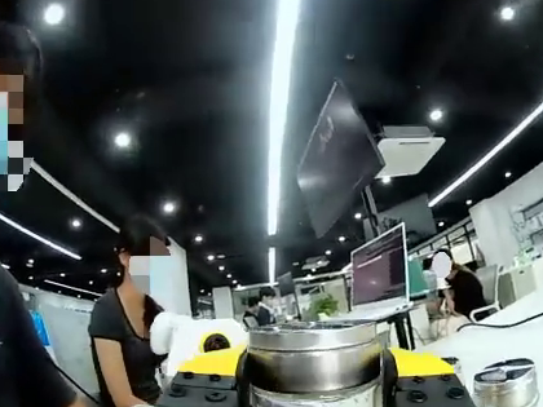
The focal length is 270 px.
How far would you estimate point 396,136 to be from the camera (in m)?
2.807

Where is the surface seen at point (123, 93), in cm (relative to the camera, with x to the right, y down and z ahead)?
(-160.5, -117.6, 243.6)

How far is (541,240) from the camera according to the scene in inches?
123.19

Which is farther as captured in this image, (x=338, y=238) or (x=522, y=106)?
(x=338, y=238)

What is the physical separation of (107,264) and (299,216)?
4715 mm

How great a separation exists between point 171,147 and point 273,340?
3610 millimetres

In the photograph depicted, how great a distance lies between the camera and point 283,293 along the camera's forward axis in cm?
461.0

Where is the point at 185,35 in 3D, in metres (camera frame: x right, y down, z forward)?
(-0.808, -1.472, 1.995)

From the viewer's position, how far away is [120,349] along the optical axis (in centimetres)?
59.1

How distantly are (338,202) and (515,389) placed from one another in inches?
34.77

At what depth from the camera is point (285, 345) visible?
82 millimetres

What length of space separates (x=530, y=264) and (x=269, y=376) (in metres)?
3.505

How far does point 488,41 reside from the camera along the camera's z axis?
1.872 m

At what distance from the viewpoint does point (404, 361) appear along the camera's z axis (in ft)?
0.259

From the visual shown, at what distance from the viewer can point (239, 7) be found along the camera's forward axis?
1817 mm

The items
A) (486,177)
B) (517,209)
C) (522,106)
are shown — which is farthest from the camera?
(486,177)

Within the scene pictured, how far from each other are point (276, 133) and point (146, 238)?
2.032 metres

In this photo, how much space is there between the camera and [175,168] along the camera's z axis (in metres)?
3.753

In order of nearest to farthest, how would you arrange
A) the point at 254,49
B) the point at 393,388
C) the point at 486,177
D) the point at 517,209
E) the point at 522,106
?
the point at 393,388 → the point at 254,49 → the point at 522,106 → the point at 517,209 → the point at 486,177

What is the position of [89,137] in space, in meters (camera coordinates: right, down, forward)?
(-2.345, -0.876, 2.861)

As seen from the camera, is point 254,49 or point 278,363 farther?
point 254,49

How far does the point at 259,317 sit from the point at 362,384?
3.939 meters

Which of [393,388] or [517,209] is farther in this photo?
[517,209]
